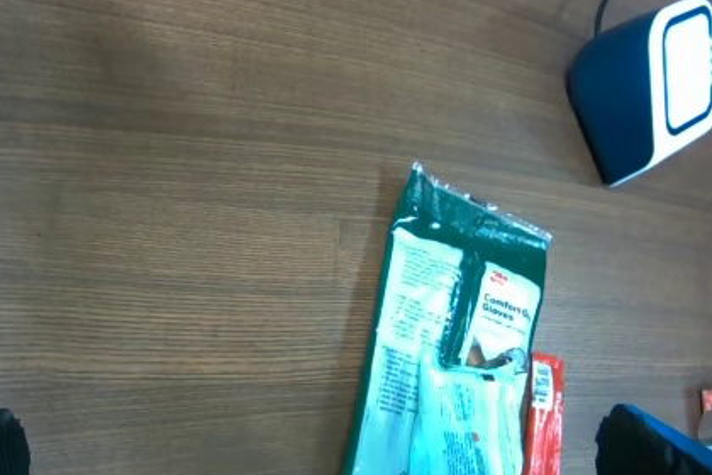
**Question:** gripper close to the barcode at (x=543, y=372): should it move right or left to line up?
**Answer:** Right

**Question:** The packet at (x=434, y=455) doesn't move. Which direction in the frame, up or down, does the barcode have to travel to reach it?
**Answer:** Down

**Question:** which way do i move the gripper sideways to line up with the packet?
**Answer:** Right

